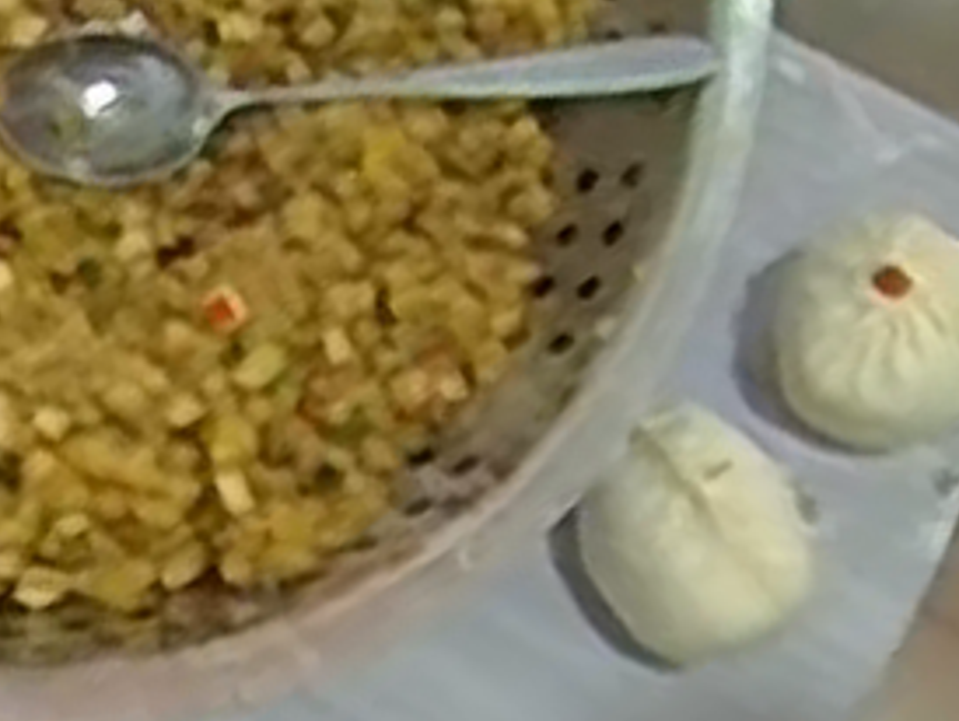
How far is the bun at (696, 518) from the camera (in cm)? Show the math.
Edge pixels: (633, 430), (806, 602)
Physical size ≈ 6.8 cm
Size in pixels = √((806 - 633)² + (602 - 430)²) = 244 px
Focal length ≈ 2540 px
Distance from the camera = focal length × physical size / size in pixels = 2540 × 6.8 / 244 = 70.8 cm
